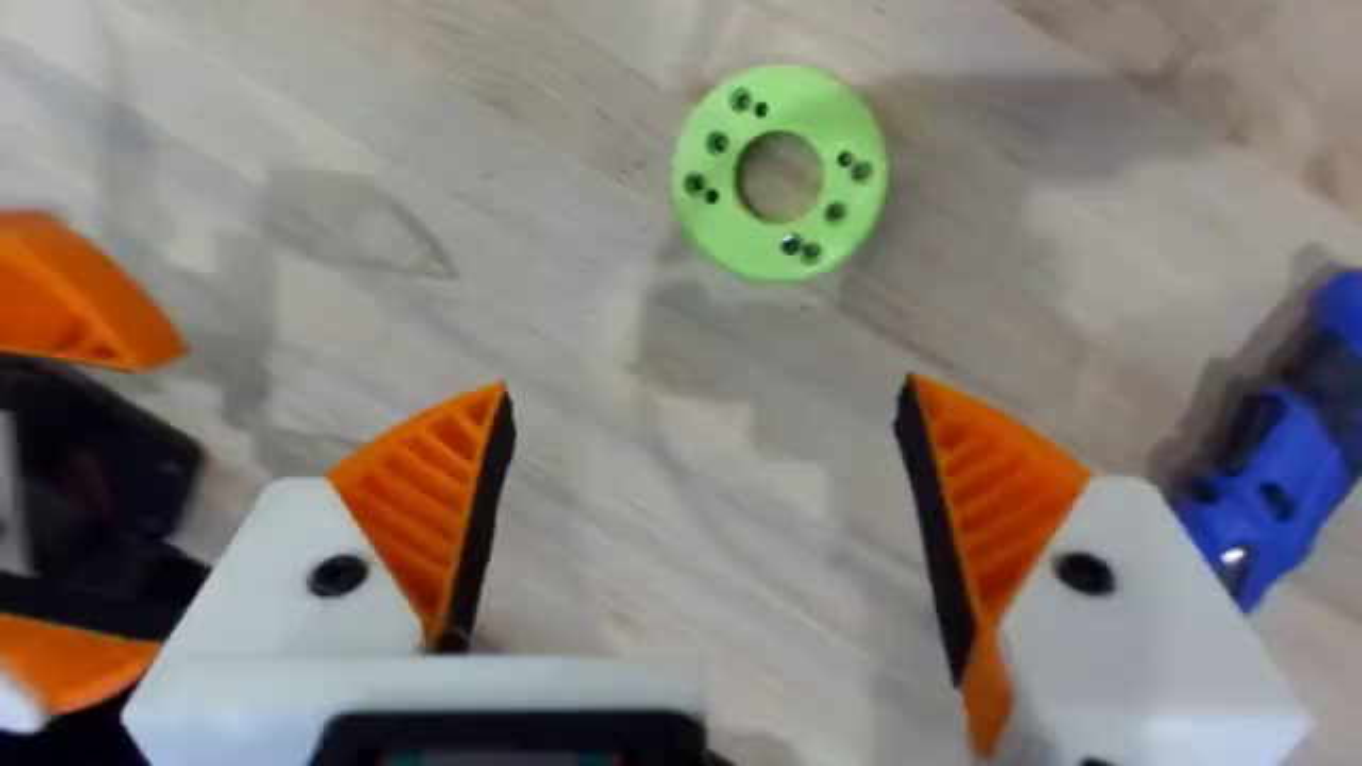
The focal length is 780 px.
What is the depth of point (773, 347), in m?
0.363
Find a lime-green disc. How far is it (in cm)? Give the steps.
Location: (782, 98)
Opposite edges: (673, 173), (888, 173)
Size in the image = 888 − 673 = 215 px
Real size ≈ 8.9 cm
Distance from the camera = focal length × real size / size in the image = 780 × 8.9 / 215 = 32.3 cm
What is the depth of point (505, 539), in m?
0.415
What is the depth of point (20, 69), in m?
0.388
